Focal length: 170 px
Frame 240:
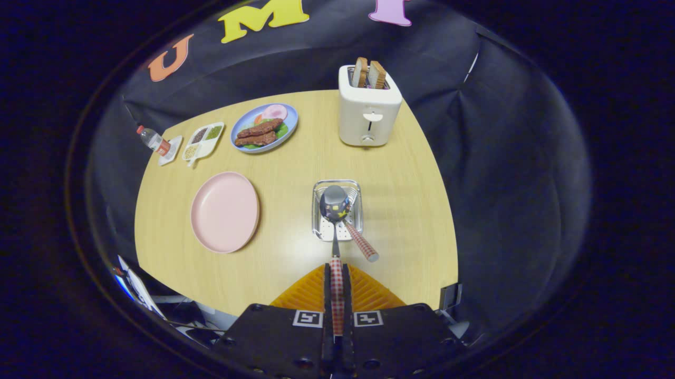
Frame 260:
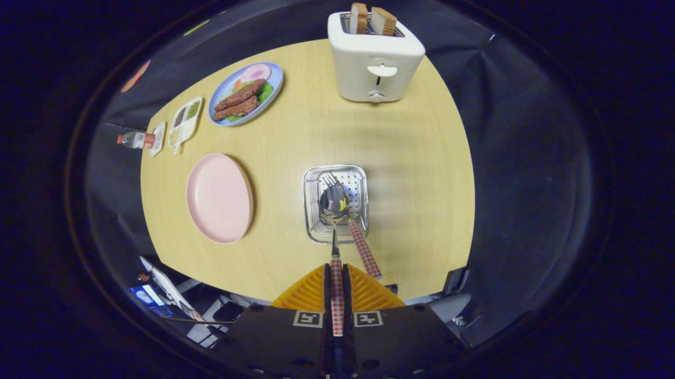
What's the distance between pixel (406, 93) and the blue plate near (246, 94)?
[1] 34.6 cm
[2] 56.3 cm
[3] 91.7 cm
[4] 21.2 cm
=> [1]
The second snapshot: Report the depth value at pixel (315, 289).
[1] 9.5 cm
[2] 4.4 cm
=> [1]
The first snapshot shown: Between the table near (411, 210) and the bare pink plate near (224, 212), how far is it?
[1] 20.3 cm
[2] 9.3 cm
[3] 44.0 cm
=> [3]
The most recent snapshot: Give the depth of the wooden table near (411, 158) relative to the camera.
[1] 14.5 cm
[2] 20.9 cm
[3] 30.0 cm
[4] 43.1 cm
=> [3]
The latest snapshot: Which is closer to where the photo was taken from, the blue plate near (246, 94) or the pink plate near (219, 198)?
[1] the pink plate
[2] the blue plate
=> [2]
